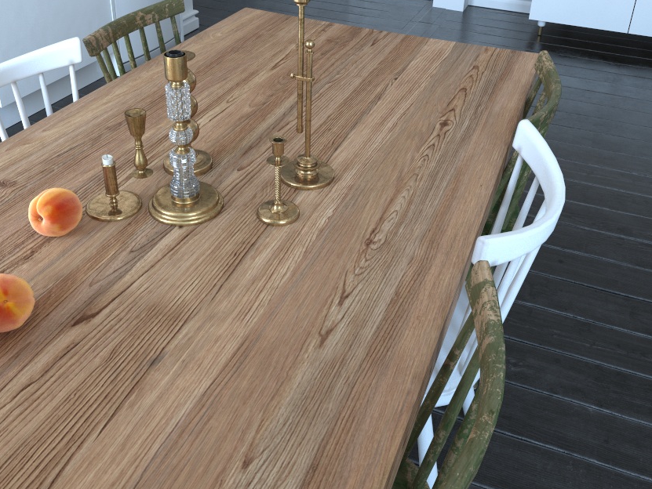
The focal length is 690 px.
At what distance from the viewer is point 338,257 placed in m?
1.20

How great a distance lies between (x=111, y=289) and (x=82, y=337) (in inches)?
4.2

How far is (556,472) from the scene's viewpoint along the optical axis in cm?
173

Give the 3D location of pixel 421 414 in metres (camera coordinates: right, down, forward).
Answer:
(0.15, 0.26, 1.12)

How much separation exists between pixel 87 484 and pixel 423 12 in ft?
14.4

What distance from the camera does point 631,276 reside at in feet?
7.69

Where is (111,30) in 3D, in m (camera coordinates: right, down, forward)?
(-0.59, -0.58, 1.85)

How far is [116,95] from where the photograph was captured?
5.57 feet

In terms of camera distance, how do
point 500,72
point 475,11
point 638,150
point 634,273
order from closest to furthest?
point 500,72 < point 634,273 < point 638,150 < point 475,11

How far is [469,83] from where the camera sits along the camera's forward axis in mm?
1842

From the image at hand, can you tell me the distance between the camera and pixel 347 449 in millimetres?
884

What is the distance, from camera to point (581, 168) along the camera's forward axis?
2936 mm

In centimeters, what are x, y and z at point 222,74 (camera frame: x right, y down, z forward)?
(-28, -46, 184)

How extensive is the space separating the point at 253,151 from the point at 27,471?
82 centimetres

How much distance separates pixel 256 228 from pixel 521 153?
55cm

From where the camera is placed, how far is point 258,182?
1.39m

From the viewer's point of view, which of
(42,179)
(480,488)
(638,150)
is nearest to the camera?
(42,179)

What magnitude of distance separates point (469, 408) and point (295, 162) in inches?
25.1

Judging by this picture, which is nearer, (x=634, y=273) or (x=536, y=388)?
(x=536, y=388)

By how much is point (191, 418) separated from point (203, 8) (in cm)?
418

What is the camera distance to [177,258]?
119 cm

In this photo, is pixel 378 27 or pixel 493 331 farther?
pixel 378 27
